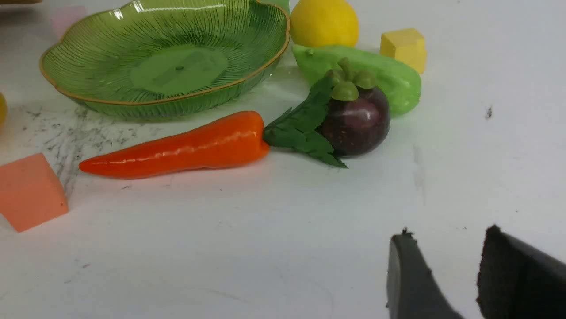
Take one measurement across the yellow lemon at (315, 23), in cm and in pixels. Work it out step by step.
True span ~ 7.0 cm
Opposite edges: (291, 23), (358, 23)
Span in pixels = 358 - 291 = 67 px
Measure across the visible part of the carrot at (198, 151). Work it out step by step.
True span ~ 12.0 cm
Opposite edges: (115, 178), (262, 131)
Span in pixels = sqrt((262 - 115)**2 + (178 - 131)**2) = 154 px
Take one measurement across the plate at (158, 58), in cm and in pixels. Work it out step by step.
True span ~ 23.3 cm
Opposite edges: (40, 59), (279, 59)
Span in pixels = 279 - 40 = 239 px
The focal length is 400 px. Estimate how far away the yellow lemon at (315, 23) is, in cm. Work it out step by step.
Depth = focal length * true span / span in pixels = 400 * 7.0 / 67 = 41.8 cm
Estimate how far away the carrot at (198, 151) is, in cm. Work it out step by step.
Depth = focal length * true span / span in pixels = 400 * 12.0 / 154 = 31.2 cm
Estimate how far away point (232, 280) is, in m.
0.248
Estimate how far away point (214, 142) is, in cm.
30.0
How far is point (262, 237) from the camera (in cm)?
27.1
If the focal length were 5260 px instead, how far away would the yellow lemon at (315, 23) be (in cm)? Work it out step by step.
Depth = focal length * true span / span in pixels = 5260 * 7.0 / 67 = 549.6 cm
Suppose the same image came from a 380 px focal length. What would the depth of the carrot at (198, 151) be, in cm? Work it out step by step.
Depth = focal length * true span / span in pixels = 380 * 12.0 / 154 = 29.6 cm
